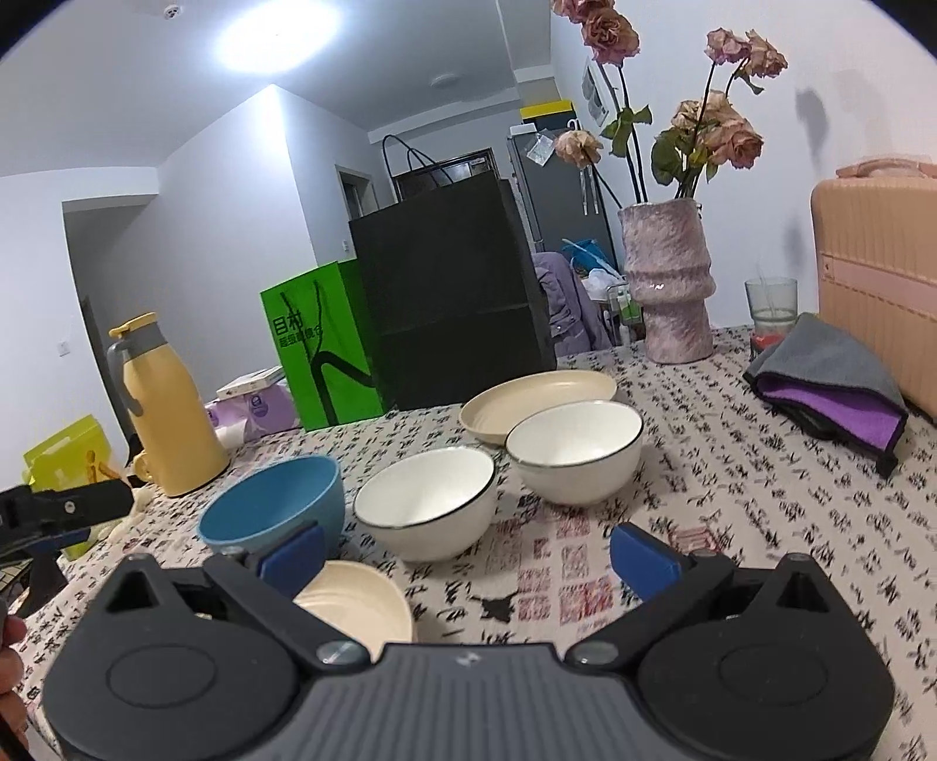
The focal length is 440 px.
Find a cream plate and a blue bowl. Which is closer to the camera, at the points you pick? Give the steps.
Cream plate: at (496, 410), depth ≈ 59.8 cm
Blue bowl: at (287, 495), depth ≈ 43.3 cm
Compare the depths: 43.3 < 59.8
Closer to the camera: blue bowl
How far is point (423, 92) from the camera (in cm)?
340.7
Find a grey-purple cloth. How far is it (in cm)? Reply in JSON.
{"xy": [818, 376], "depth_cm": 31.9}
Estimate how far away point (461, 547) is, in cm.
31.9
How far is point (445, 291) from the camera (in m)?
0.63
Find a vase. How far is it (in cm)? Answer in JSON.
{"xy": [668, 260], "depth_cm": 53.9}
